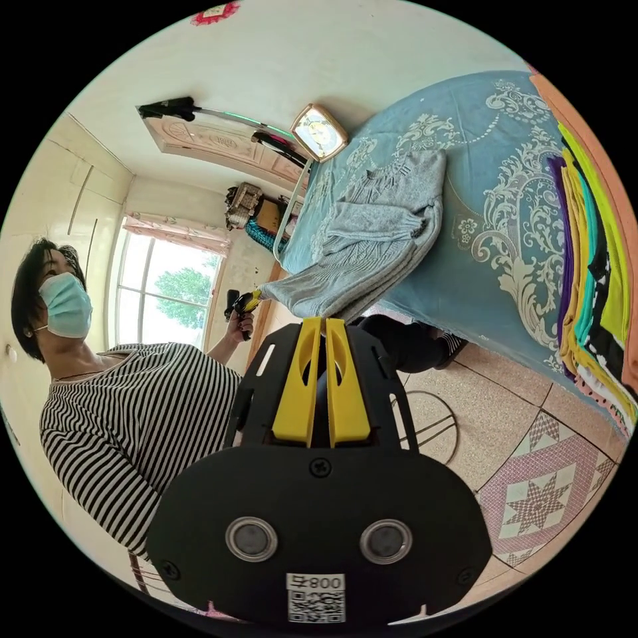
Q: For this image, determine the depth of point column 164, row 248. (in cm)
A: 275.6
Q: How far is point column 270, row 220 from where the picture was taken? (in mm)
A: 2700
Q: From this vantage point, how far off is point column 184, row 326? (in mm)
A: 3482
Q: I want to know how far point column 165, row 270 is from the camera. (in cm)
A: 291.5
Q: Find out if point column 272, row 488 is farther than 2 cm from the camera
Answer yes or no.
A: yes
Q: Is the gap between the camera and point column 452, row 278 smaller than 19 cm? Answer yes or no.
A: no
